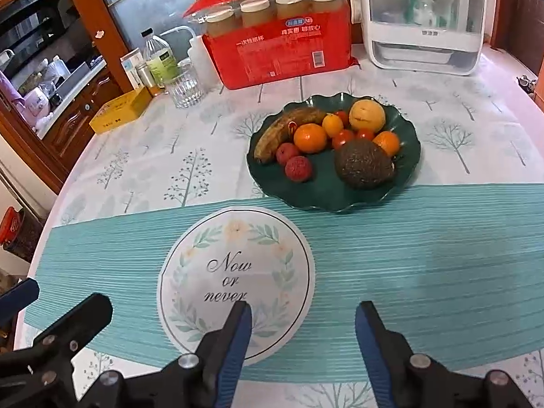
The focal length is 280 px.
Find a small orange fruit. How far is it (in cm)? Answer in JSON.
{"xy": [310, 136], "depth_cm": 35.9}
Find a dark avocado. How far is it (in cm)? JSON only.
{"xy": [364, 165], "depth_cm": 30.1}
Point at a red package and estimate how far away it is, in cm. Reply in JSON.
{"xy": [310, 42], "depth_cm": 44.9}
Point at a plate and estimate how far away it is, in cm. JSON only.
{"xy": [325, 192], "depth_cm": 34.7}
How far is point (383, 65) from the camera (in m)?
0.491
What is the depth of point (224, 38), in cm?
41.3
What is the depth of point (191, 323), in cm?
29.3
